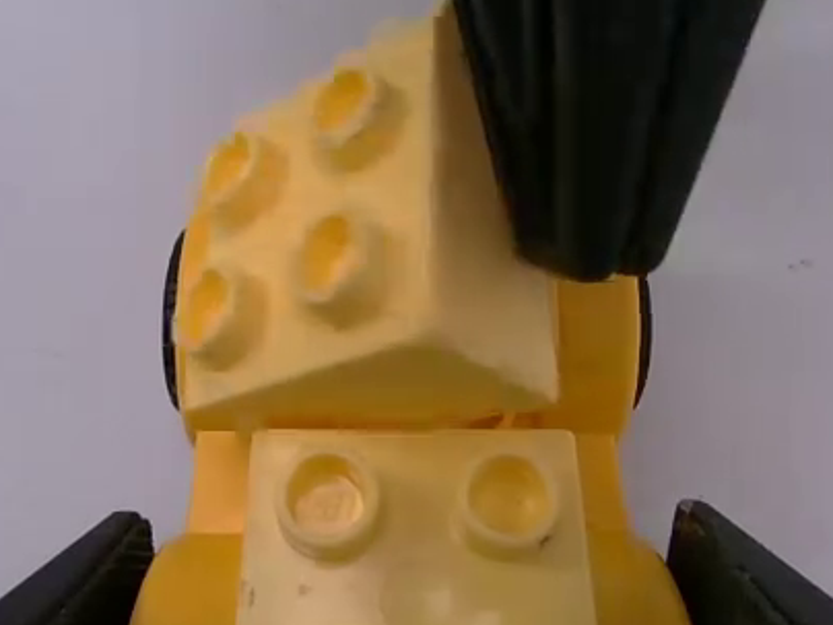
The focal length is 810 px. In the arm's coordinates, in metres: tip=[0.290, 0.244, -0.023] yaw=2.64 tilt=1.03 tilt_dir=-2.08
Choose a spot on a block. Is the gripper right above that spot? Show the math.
Block: at (328, 250)
Where the gripper would land: (408, 553)
Gap right in the picture ~ -0.007 m
Gap up in the picture ~ 0.015 m
Picture right, in the arm's axes = (cos(yaw), sin(yaw)) = (cos(2.64), sin(2.64)) = (-0.877, 0.481)
Picture up, in the arm's axes = (-sin(yaw), cos(yaw)) = (-0.481, -0.877)
Move = gap right * picture right + gap up * picture up = -0.007 * (-0.877, 0.481) + 0.015 * (-0.481, -0.877) = (-0.001, -0.017) m
Target = tip + move = (0.290, 0.244) + (-0.001, -0.017) = (0.289, 0.227) m
Distance to move = sqrt((-0.001)**2 + (-0.017)**2) = 0.017 m
Lined up (within 0.02 m)? 0.017 < 0.02, so yes
